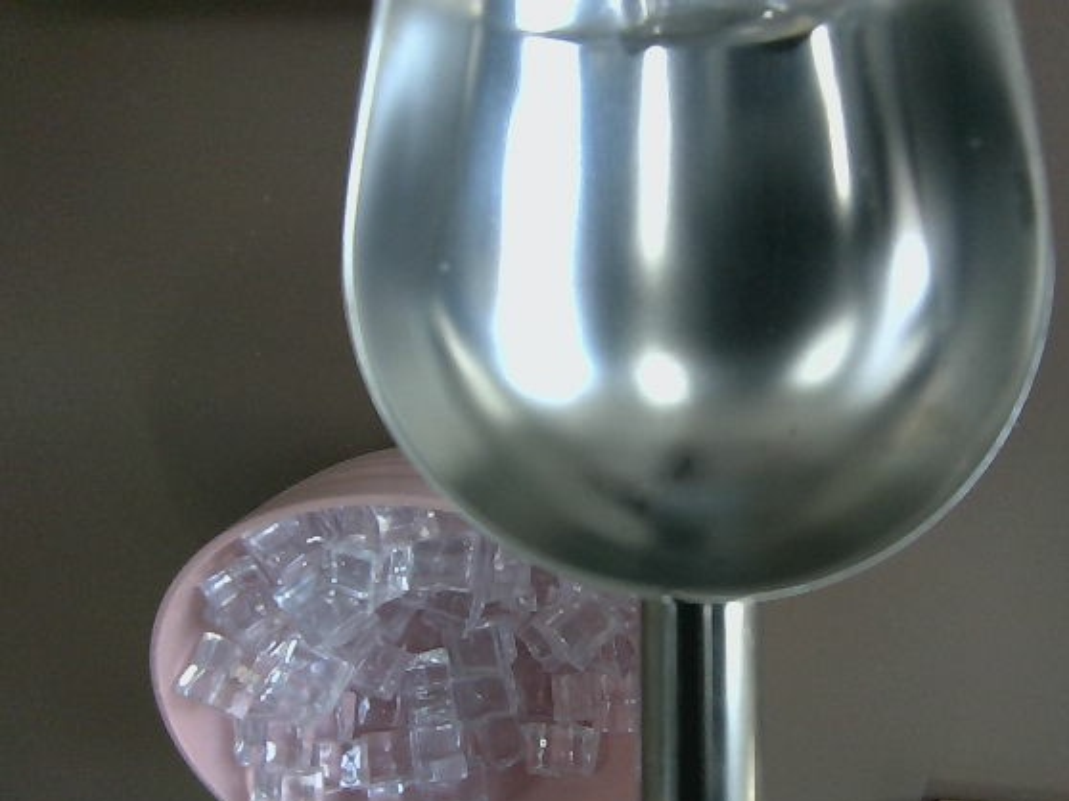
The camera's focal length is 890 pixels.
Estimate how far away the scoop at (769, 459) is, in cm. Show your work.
Physical size ≈ 8.2 cm
Edges: (414, 459), (989, 459)
Size in pixels = 989 - 414 = 575 px
Depth = focal length · physical size / size in pixels = 890 · 8.2 / 575 = 12.7 cm
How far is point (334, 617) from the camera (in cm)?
29.7
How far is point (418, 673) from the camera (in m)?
0.359
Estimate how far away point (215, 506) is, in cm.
38.8
